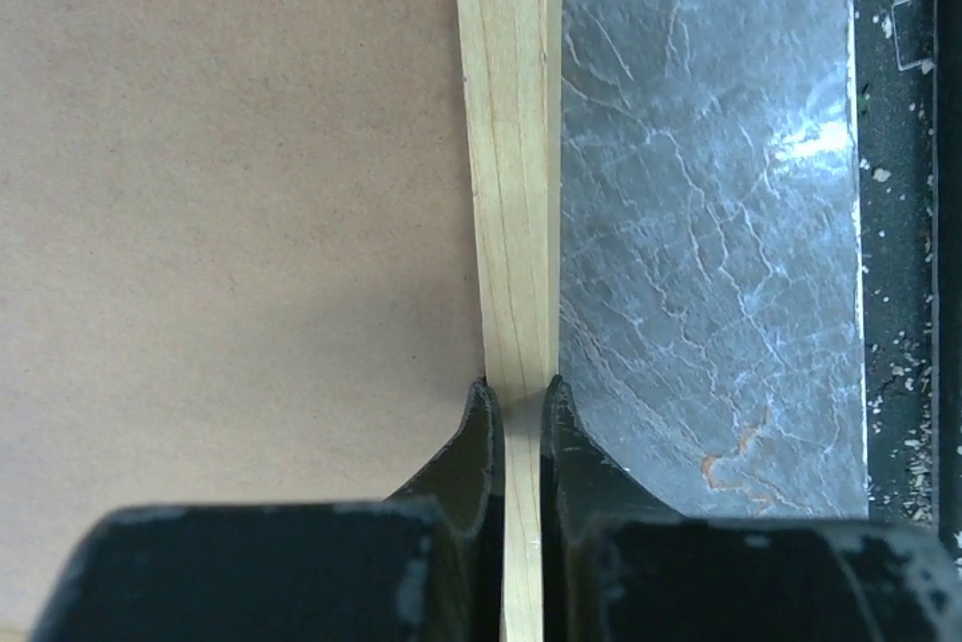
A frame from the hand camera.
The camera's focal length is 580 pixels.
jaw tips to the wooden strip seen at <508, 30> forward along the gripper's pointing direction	2.6 centimeters
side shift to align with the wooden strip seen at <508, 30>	left by 0.3 centimeters
